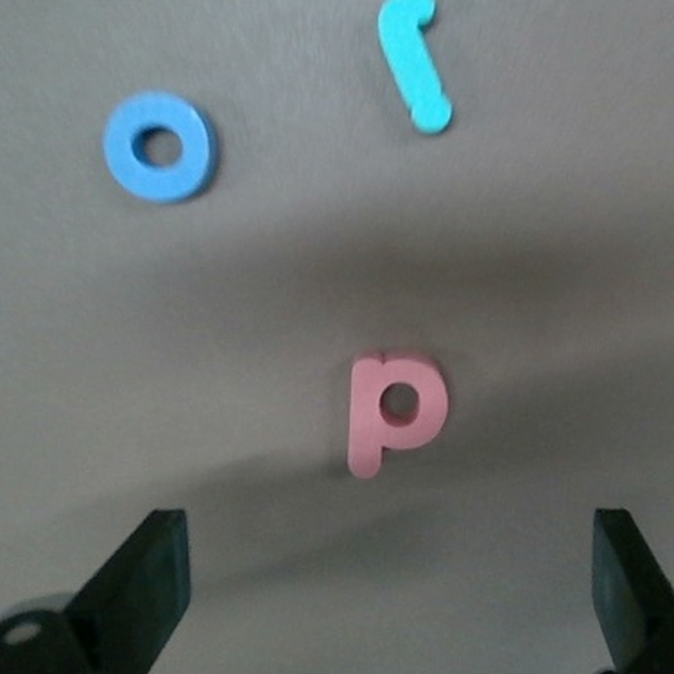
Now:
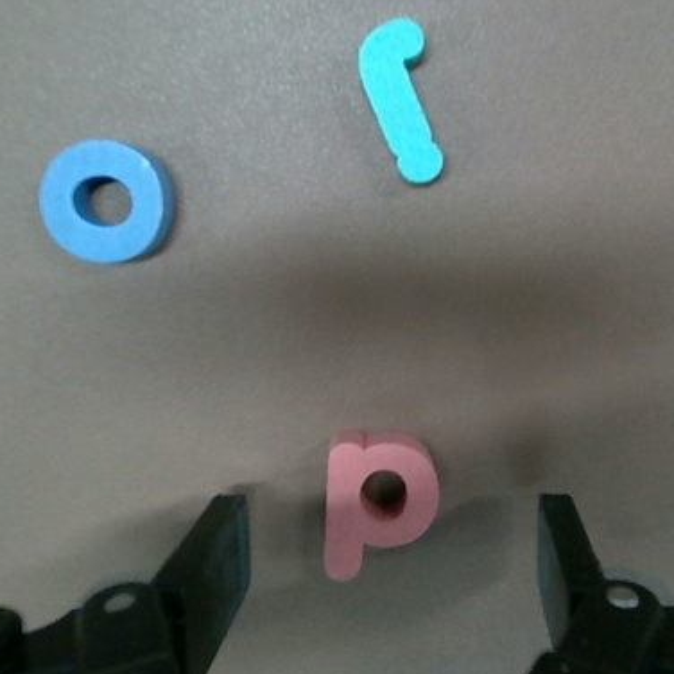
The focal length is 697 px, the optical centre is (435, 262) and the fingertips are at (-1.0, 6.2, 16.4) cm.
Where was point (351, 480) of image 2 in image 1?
[372, 390]
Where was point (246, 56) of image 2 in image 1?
[279, 20]
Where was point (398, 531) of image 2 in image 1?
[412, 435]
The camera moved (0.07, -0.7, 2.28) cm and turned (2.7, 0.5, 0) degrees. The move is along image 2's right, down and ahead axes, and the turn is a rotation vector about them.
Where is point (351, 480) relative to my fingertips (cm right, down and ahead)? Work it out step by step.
Match in image 1: (372, 390)
Lens distortion: small
Without the rotation = (372, 390) rotated by (-2.7, -0.5, 0) degrees = (365, 424)
Shift in y = 424 - 480 = -56 px
Pixels from centre = 424 - 262 = 162 px
Depth = (focal length × move down - pixels from centre × move ahead) / shift = (697 × (-0.7) - 162 × 2.28) / (-56) = (-487.9 - 369.36) / (-56) = -857.26 / (-56) = 15.3 cm
Right of the camera = (x - centre x) × depth / focal length = (351 - 435) × 15.3 / 697 = -1.8 cm
Down from the camera = (y - centre y) × depth / focal length = (480 - 262) × 15.3 / 697 = 4.8 cm
From the fingertips = (right, down, depth) - fingertips = (-1.8, 4.8, 15.3) - (-1.0, 6.2, 16.4) = (-0.8, -1.4, -1.1) cm
If I closed now, would that point be between the fingertips? maybe
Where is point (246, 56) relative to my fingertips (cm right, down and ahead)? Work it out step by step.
Match in image 1: (279, 20)
Lens distortion: small
Without the rotation = (279, 20) rotated by (-2.7, -0.5, 0) degrees = (275, 56)
Shift in x = 275 - 246 = 29 px
Pixels from centre = 275 - 435 = -160 px
Depth = (focal length × move right - pixels from centre × move ahead) / shift = (697 × 0.07 - (-160) × 2.28) / 29 = (48.79 - (-364.8)) / 29 = 413.59 / 29 = 14.3 cm
Right of the camera = (x - centre x) × depth / focal length = (246 - 435) × 14.3 / 697 = -3.9 cm
Down from the camera = (y - centre y) × depth / focal length = (56 - 262) × 14.3 / 697 = -4.2 cm
From the fingertips = (right, down, depth) - fingertips = (-3.9, -4.2, 14.3) - (-1.0, 6.2, 16.4) = (-2.9, -10.4, -2.1) cm
If I closed now, would that point be between the fingertips? no
